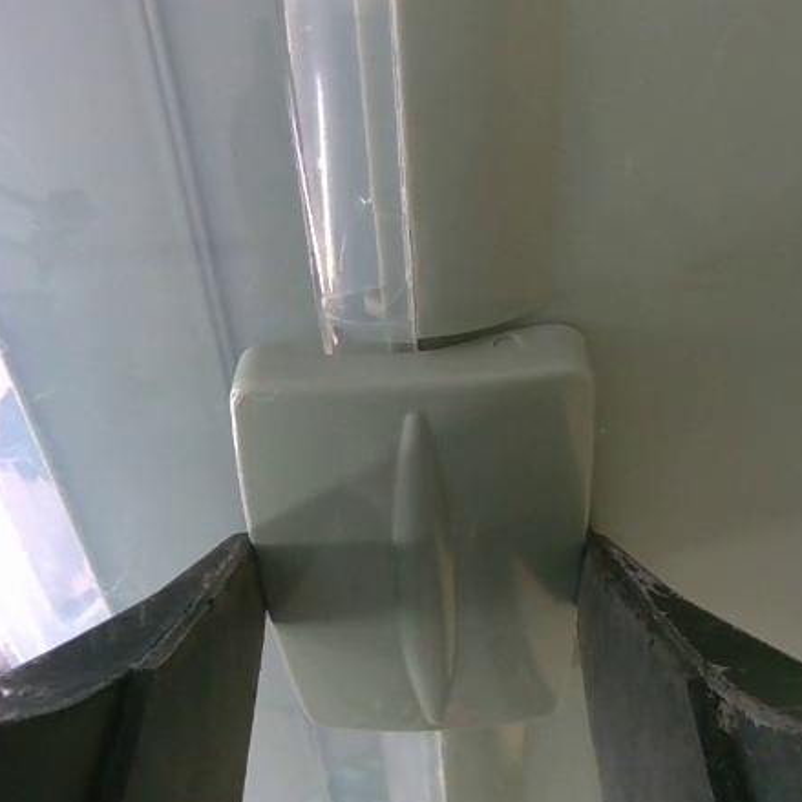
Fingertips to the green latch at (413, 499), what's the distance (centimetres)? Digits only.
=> 2.8
